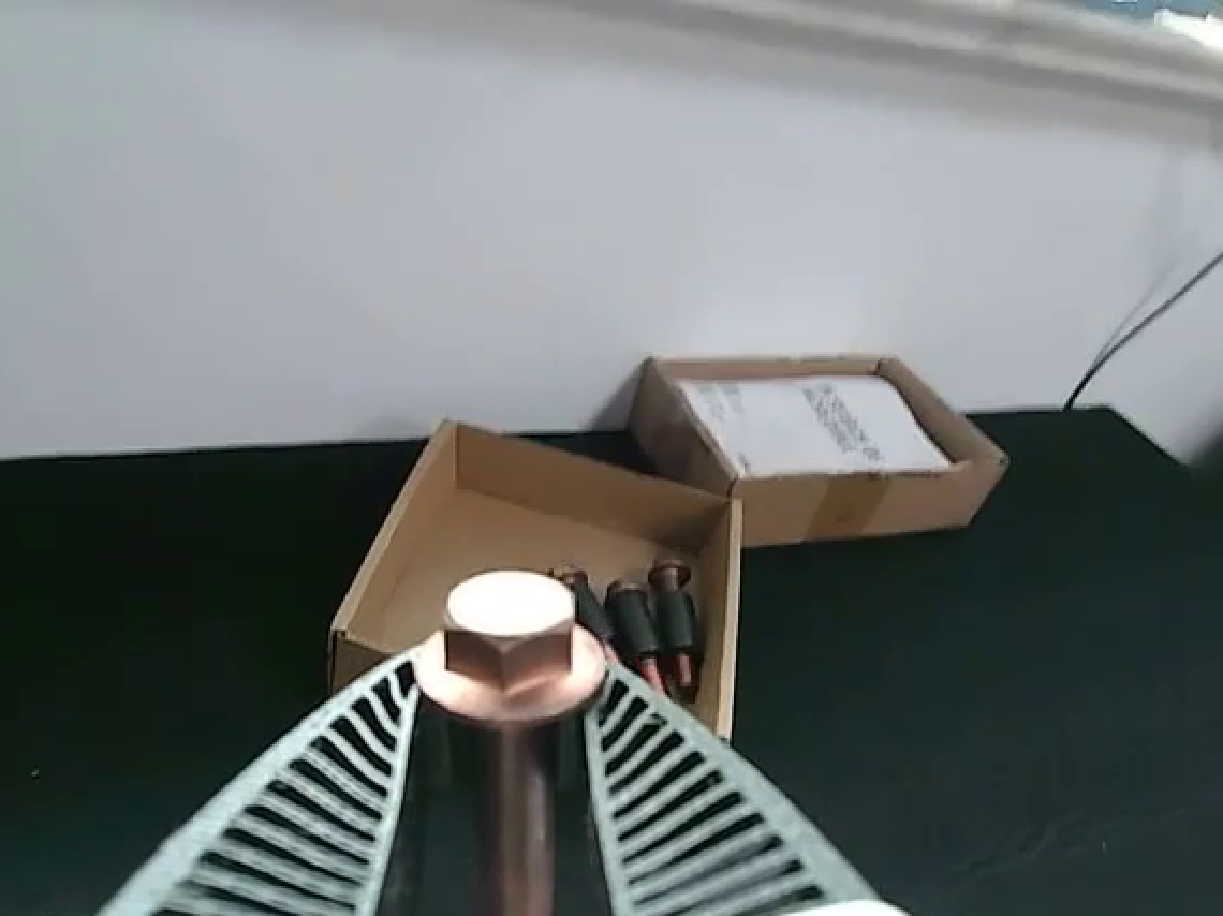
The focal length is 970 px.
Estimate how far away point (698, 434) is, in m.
0.509
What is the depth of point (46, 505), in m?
0.425
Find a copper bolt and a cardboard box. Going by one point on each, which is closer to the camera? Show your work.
Copper bolt: pixel (511, 666), depth ≈ 11.5 cm
Cardboard box: pixel (788, 509), depth ≈ 51.7 cm
Compare the depths: 11.5 < 51.7
Closer to the camera: copper bolt
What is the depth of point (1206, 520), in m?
0.674
